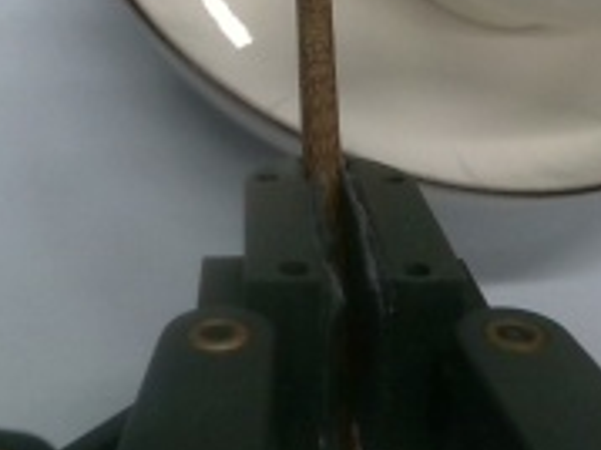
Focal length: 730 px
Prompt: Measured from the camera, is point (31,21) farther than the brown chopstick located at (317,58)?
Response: yep

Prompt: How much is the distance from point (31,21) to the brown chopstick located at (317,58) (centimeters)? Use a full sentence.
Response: The direct distance between point (31,21) and the brown chopstick located at (317,58) works out to 9.9cm.

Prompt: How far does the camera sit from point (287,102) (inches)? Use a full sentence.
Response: The range from the camera to point (287,102) is 7.0in.

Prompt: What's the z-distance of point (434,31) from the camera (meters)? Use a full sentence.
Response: From the viewpoint of this photo, point (434,31) is 0.202m away.

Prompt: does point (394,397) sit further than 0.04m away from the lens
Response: yep

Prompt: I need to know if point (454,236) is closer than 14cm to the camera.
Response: nope

